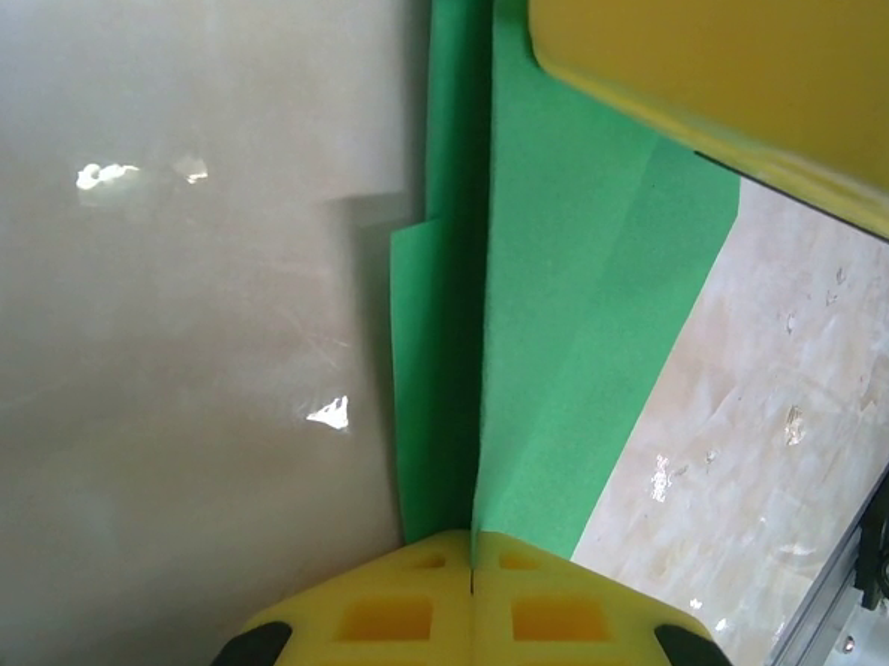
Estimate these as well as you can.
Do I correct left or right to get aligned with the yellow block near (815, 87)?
right
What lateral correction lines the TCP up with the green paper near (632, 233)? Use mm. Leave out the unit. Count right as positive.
+29
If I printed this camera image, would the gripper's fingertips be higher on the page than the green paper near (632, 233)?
Nope
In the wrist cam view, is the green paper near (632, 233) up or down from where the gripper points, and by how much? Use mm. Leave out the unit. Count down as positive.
-43
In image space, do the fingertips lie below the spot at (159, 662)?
Nope
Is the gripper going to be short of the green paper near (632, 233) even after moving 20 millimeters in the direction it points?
Yep
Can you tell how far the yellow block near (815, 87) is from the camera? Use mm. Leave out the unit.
36
